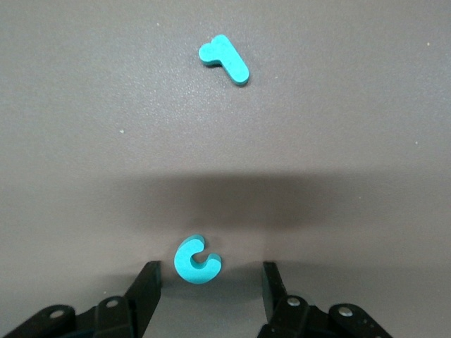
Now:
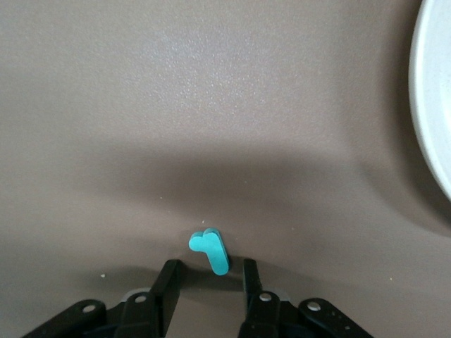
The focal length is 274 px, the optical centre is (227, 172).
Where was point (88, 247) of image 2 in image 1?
[97, 103]
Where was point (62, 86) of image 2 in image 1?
out of view
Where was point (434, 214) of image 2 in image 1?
out of view
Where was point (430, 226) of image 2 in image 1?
out of view
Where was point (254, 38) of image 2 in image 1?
out of view
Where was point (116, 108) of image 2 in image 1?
out of view
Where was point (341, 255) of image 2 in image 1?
[366, 30]
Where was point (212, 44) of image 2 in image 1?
out of view
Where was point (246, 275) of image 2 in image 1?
on the gripper
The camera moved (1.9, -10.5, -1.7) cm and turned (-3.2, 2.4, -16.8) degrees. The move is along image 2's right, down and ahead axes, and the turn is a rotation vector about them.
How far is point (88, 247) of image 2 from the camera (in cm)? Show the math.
Match in image 1: (97, 103)
Lens distortion: small
Without the rotation = (97, 103) rotated by (3.2, -2.4, 16.8) degrees = (109, 47)
Disparity in y = 47 − 247 = -200 px
Pixels from centre = 47 − 172 = -125 px
Depth = (focal length × move down − pixels from centre × move ahead) ÷ disparity = (274 × (-10.5) − (-125) × (-1.7)) ÷ (-200) = (-2877 − 212.5) ÷ (-200) = -3089.5 ÷ (-200) = 15.4 cm
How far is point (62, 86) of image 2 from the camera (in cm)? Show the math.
Match in image 1: out of view, so can't triangulate
Depth ≈ 13.8 cm
